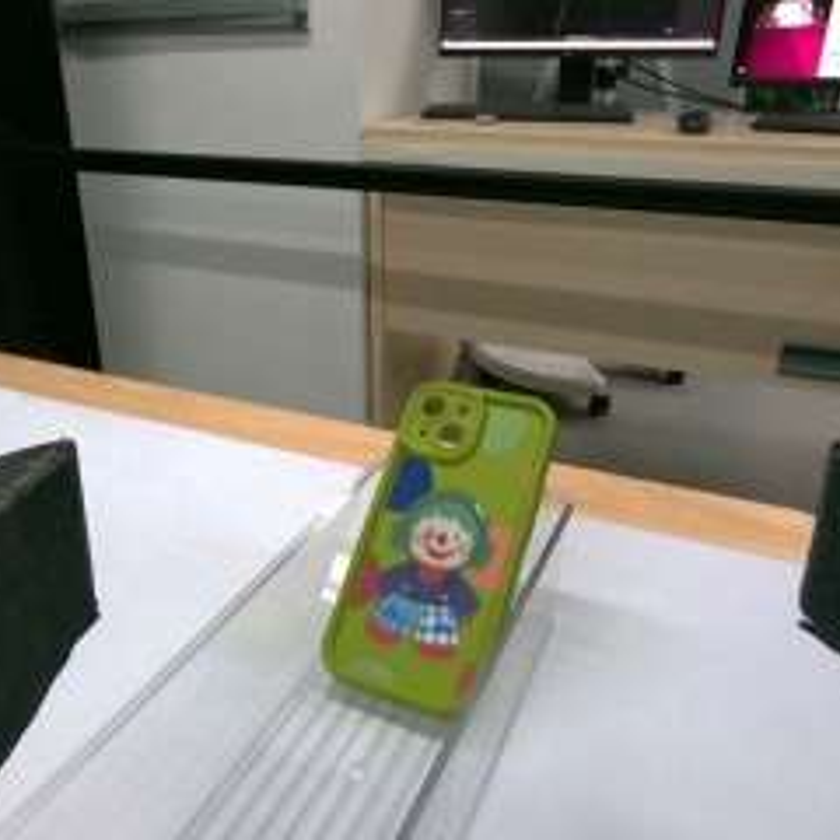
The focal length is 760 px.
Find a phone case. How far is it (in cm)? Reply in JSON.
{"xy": [421, 607], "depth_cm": 33.7}
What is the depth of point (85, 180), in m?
1.824
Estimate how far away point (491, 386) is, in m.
2.209
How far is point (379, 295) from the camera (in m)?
1.648
